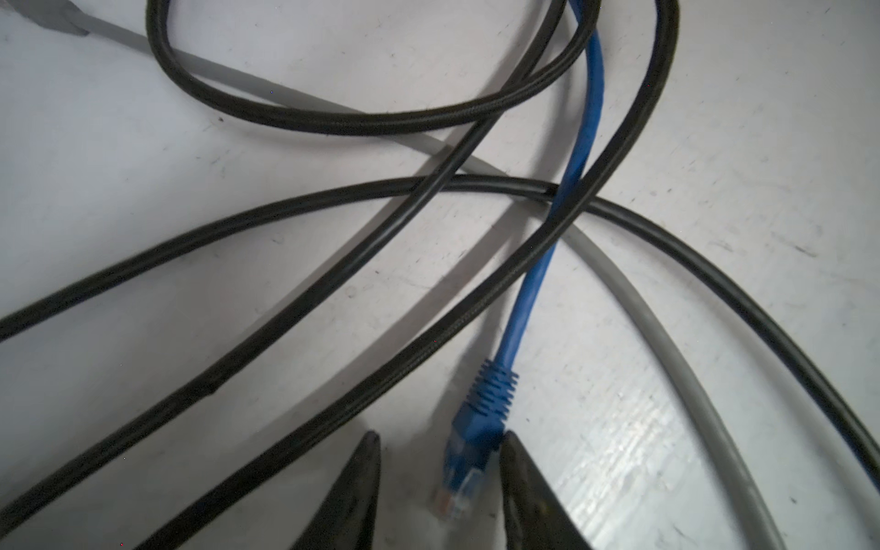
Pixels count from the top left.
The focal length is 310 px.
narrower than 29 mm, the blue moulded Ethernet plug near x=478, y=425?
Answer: yes
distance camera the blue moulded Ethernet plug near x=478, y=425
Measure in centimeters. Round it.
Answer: It's about 9 cm away.
